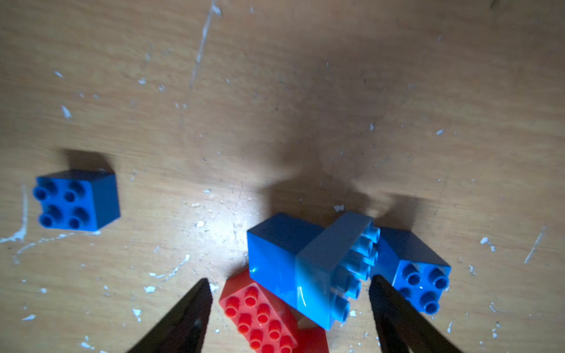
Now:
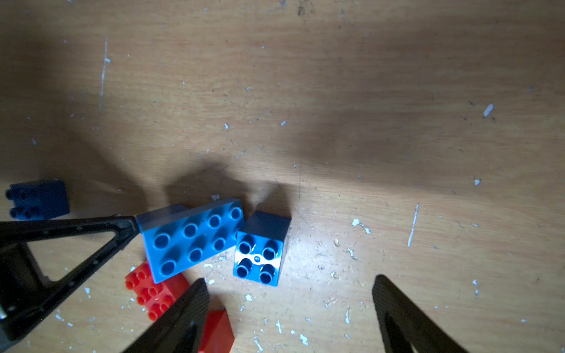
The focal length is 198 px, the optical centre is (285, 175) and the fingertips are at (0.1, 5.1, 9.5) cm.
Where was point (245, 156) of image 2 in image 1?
[385, 164]
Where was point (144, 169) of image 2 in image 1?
[248, 168]
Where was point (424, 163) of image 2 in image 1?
[562, 188]
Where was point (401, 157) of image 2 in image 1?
[545, 181]
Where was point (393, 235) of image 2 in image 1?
[514, 253]
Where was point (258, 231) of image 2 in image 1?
[425, 258]
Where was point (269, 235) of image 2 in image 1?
[436, 261]
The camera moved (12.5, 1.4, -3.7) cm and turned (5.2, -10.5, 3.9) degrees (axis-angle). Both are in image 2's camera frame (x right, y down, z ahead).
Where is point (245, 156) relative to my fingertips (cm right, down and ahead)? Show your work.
Match in image 1: (385, 164)
Lens distortion: small
Without the rotation = (385, 164) rotated by (-5.2, 10.5, -3.9) degrees = (435, 173)
Parallax in x = 435 - 245 = 190 px
Pixels from centre = 435 - 285 = 150 px
Depth = (focal length × move right - pixels from centre × move ahead) / parallax = (198 × 12.5 - 150 × (-3.7)) / 190 = (2475 - (-555)) / 190 = 3030 / 190 = 15.9 cm
Right of the camera ≈ -3.3 cm
Down from the camera ≈ -1.4 cm
From the fingertips = (right, down, depth) - fingertips = (-3.3, -1.4, 15.9) - (0.1, 5.1, 9.5) = (-3.4, -6.5, 6.4) cm
If I closed now, would that point be between the fingertips? no
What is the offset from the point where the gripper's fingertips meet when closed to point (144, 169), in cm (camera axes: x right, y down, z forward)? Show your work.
Match in image 1: (248, 168)
Lens distortion: small
Without the rotation = (248, 168) rotated by (-5.2, 10.5, -3.9) degrees = (285, 187)
Parallax in x = 285 - 144 = 141 px
Pixels from centre = 285 - 285 = 0 px
Depth = (focal length × move right - pixels from centre × move ahead) / parallax = (198 × 12.5 - 0 × (-3.7)) / 141 = (2475 - 0) / 141 = 2475 / 141 = 17.6 cm
Right of the camera = (x - centre x) × depth / focal length = (144 - 285) × 17.6 / 198 = -12.5 cm
Down from the camera = (y - centre y) × depth / focal length = (169 - 175) × 17.6 / 198 = -0.5 cm
From the fingertips = (right, down, depth) - fingertips = (-12.5, -0.5, 17.6) - (0.1, 5.1, 9.5) = (-12.6, -5.6, 8.1) cm
If I closed now, would that point be between the fingertips? no
